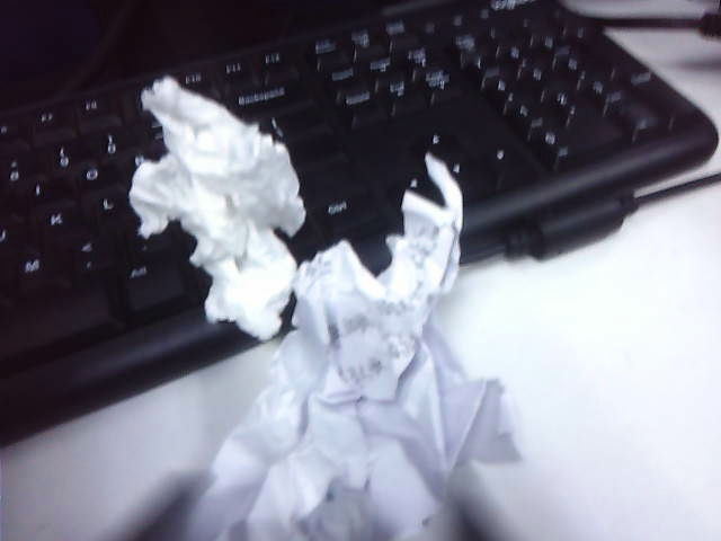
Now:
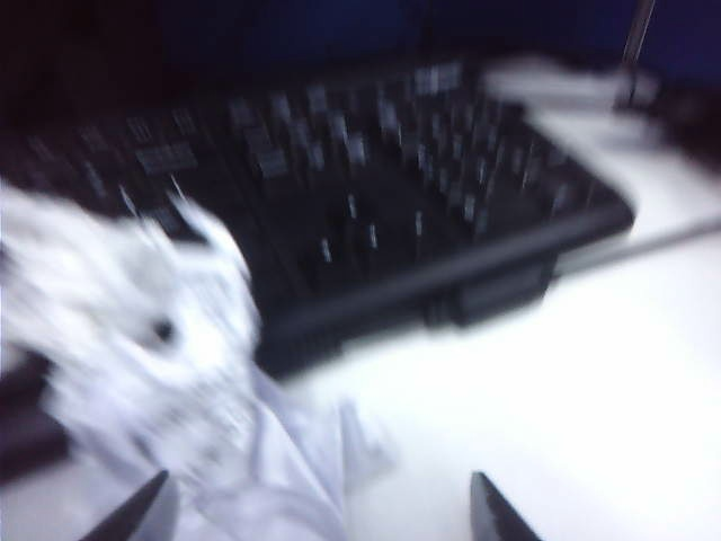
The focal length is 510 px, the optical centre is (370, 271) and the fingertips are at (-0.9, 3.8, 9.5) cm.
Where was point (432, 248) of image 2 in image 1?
[513, 177]
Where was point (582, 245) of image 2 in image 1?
[664, 171]
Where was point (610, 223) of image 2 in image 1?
[692, 148]
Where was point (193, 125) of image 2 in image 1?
[281, 63]
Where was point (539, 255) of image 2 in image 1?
[619, 183]
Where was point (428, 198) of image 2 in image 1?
[509, 126]
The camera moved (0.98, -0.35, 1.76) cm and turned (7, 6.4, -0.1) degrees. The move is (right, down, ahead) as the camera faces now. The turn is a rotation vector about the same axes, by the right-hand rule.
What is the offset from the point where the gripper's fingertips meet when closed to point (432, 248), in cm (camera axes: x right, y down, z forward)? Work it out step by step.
Match in image 1: (513, 177)
Lens distortion: small
With the camera's turn undone = (513, 177) rotated by (-7, -6.4, 0.1) degrees = (452, 242)
Shift in x = 452 − 432 = 20 px
Pixels from centre = 452 − 370 = 82 px
Depth = (focal length × move right − pixels from centre × move ahead) ÷ shift = (510 × 0.98 − 82 × 1.76) ÷ 20 = (499.8 − 144.32) ÷ 20 = 355.48 ÷ 20 = 17.8 cm
Right of the camera = (x − centre x) × depth ÷ focal length = (432 − 370) × 17.8 ÷ 510 = 2.2 cm
Down from the camera = (y − centre y) × depth ÷ focal length = (248 − 271) × 17.8 ÷ 510 = -0.8 cm
Offset = (right, down, depth) − fingertips = (2.2, -0.8, 17.8) − (-0.9, 3.8, 9.5) = (3.1, -4.6, 8.3) cm
Between the fingers? no
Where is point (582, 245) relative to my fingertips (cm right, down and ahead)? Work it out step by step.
Match in image 1: (664, 171)
Lens distortion: small
With the camera's turn undone = (664, 171) rotated by (-7, -6.4, 0.1) degrees = (589, 239)
Shift in x = 589 − 582 = 7 px, too small to triangulate
Depth by eye ≈ 20.7 cm
Right of the camera = (x − centre x) × depth ÷ focal length = (582 − 370) × 20.7 ÷ 510 = 8.6 cm
Down from the camera = (y − centre y) × depth ÷ focal length = (245 − 271) × 20.7 ÷ 510 = -1.1 cm
Offset = (right, down, depth) − fingertips = (8.6, -1.1, 20.7) − (-0.9, 3.8, 9.5) = (9.5, -4.9, 11.2) cm
Between the fingers? no
